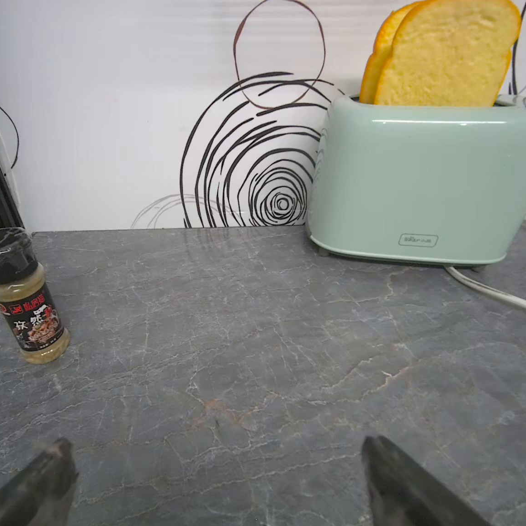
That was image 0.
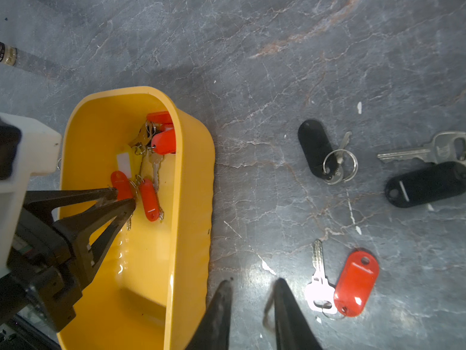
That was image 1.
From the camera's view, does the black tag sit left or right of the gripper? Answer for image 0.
left
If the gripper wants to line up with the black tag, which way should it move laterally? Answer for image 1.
right
